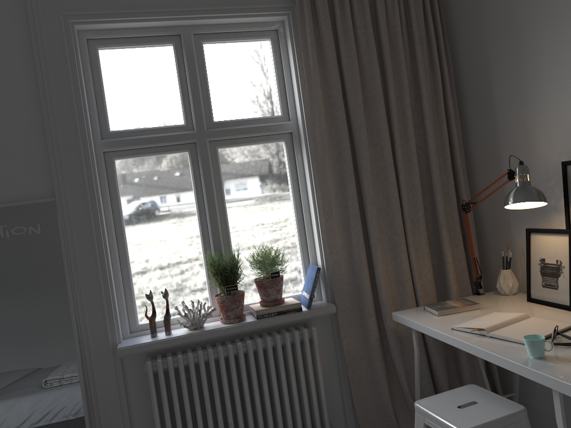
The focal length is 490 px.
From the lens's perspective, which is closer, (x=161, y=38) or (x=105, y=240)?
(x=105, y=240)

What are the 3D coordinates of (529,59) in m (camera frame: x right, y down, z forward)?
(1.10, -0.69, 2.23)

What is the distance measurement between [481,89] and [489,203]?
60cm

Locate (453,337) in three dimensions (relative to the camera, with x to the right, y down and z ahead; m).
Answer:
(0.65, 0.48, 1.91)

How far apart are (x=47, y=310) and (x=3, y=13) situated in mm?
1371

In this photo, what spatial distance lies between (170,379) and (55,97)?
1408 mm

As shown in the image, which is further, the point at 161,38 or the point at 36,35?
the point at 161,38

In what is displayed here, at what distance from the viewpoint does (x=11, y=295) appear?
2206 millimetres

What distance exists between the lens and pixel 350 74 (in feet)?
8.32

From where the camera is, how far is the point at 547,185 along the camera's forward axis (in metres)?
2.23

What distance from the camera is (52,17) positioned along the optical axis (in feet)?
7.50

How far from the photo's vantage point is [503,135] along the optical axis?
2.46m

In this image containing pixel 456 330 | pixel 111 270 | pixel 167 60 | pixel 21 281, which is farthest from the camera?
pixel 167 60

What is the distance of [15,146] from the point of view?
2262 millimetres

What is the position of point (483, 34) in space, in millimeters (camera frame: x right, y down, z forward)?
(998, -900, 2497)

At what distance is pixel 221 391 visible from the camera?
2.48 m

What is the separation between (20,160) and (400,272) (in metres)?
1.92

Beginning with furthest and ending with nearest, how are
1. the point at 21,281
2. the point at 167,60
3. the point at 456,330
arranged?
1. the point at 167,60
2. the point at 21,281
3. the point at 456,330

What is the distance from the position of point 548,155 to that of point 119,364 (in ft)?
7.19

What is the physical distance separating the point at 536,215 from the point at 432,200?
0.54m

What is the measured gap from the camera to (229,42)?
2635 millimetres

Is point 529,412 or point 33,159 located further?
point 529,412

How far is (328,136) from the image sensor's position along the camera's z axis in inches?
100
